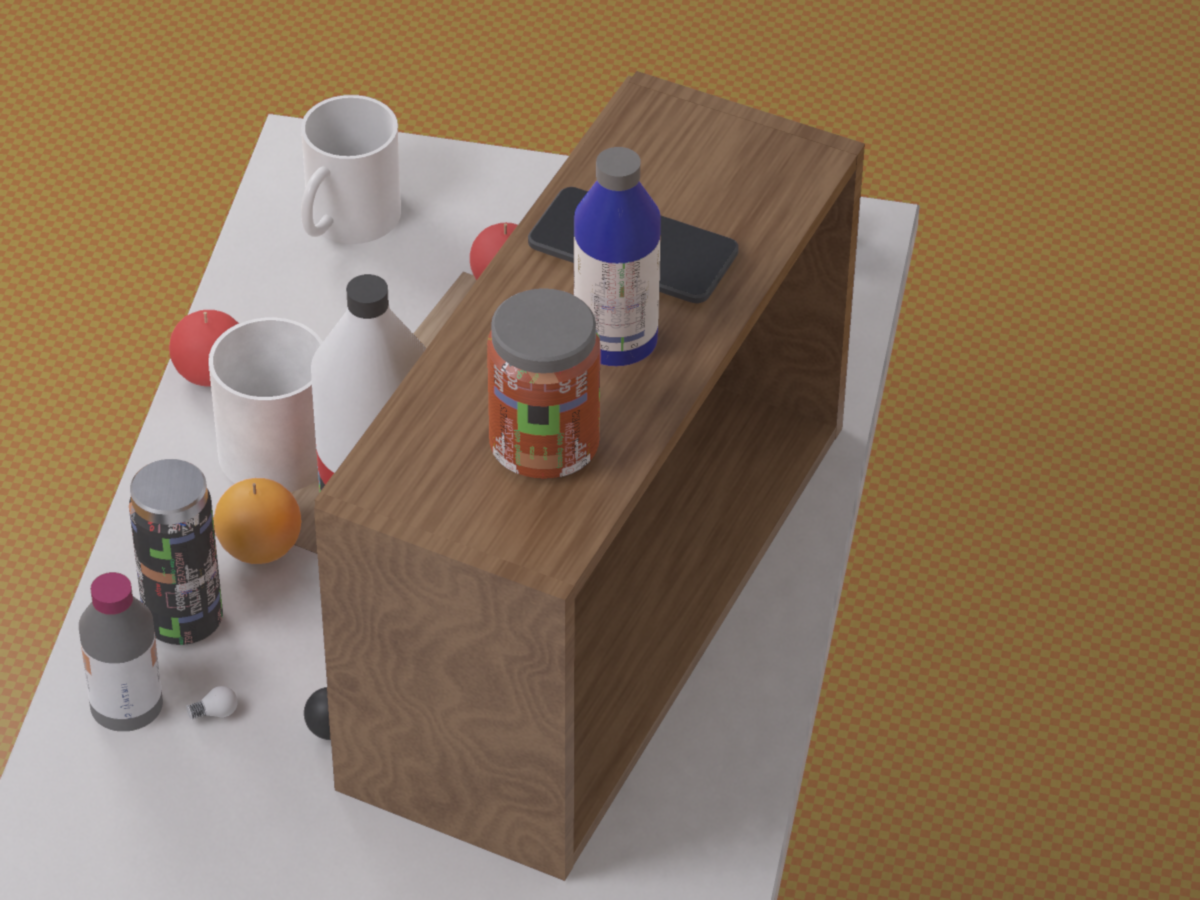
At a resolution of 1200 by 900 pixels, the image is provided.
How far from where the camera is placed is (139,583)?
276.0 centimetres

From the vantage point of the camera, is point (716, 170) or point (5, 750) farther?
point (5, 750)

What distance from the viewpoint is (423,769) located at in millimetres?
2623

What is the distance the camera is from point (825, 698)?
11.665ft

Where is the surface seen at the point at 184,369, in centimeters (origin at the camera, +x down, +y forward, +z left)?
(-6.5, 295.4, 33.5)

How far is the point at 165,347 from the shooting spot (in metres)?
3.885

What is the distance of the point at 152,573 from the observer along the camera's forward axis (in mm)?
2731

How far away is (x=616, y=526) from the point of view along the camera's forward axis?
8.110 feet

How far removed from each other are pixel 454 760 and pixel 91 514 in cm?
120.3

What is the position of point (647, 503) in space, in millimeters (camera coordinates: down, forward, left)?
(42, 2876, -37)

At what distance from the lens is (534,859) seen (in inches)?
103.78

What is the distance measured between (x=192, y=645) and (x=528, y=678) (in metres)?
0.396

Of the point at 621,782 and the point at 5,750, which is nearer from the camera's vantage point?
the point at 621,782

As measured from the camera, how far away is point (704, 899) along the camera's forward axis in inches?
103.46

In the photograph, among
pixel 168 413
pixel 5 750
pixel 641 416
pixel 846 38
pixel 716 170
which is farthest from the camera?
pixel 846 38

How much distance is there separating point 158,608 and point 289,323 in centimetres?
26.7

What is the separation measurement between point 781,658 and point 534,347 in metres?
0.470
